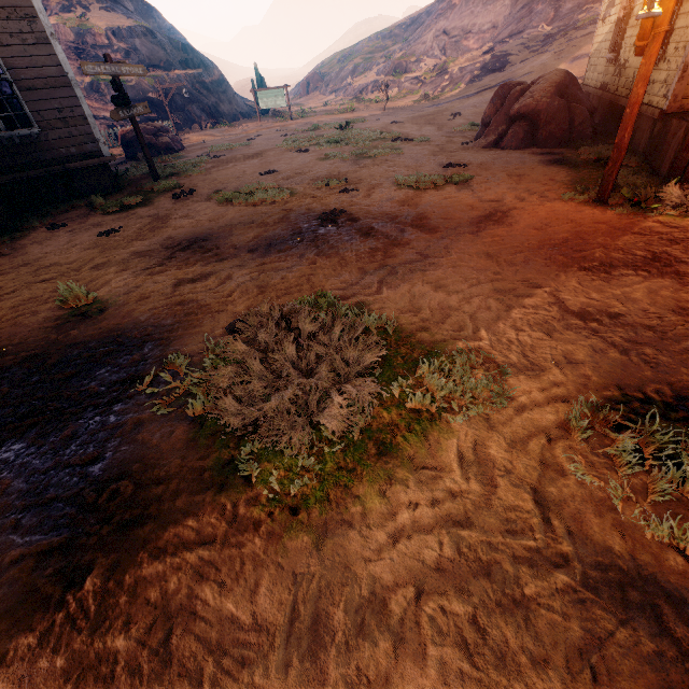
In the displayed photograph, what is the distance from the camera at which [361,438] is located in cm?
254

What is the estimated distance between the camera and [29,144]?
29.7 feet

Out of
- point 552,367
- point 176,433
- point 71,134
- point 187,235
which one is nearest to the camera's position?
point 176,433

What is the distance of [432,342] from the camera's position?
343cm

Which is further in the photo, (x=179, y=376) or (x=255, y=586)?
(x=179, y=376)

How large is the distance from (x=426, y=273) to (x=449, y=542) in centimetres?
339

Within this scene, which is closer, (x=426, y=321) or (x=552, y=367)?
(x=552, y=367)

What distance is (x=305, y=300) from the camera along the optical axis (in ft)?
13.6

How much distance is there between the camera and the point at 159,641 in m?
1.70

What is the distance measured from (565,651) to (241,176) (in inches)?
497

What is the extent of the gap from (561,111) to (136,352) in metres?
12.0

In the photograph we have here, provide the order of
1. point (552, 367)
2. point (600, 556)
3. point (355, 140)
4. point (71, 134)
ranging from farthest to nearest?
point (355, 140)
point (71, 134)
point (552, 367)
point (600, 556)

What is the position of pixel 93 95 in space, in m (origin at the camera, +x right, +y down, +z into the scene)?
(-16.20, -16.06, 22.20)

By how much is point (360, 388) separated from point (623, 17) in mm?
15106

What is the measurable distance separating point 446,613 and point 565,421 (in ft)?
5.19

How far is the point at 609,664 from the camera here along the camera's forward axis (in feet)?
5.04

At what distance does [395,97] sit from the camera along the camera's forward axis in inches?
1307

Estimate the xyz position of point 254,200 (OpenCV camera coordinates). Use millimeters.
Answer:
(-2155, -3445, 8258)

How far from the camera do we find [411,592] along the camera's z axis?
178 cm

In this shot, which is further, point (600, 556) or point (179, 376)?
point (179, 376)

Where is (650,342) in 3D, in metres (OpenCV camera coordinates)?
(2.79, -0.01, 3.14)

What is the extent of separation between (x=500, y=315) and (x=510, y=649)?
2.87 metres

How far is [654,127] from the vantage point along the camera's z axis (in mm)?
7441
